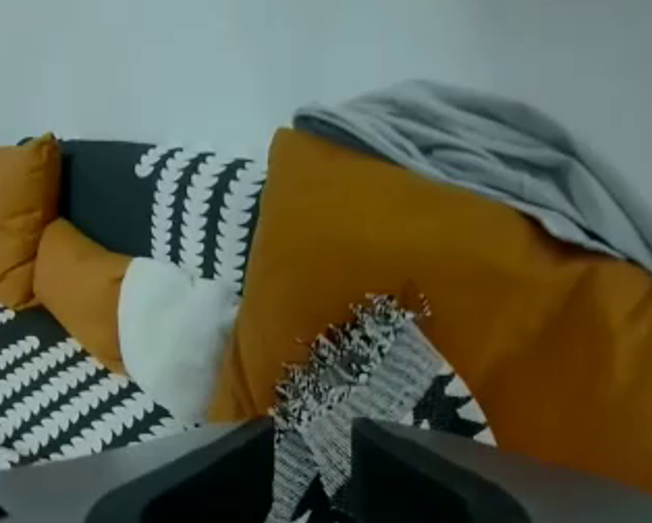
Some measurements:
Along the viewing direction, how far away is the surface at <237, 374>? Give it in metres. It's about 0.250 metres away.
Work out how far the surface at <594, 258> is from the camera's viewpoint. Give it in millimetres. Somewhere near 146 millimetres.
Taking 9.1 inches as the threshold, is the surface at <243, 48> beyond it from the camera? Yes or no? yes
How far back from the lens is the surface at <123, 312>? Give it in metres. The camera is 0.361 metres from the surface at <123, 312>.
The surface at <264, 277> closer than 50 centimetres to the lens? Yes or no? yes
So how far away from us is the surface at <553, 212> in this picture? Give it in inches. I'd estimate 6.8 inches.
